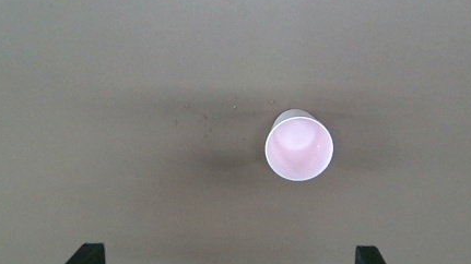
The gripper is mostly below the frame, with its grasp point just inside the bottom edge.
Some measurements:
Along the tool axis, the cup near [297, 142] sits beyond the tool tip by 39 cm.
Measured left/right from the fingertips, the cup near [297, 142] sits 6 cm to the right.
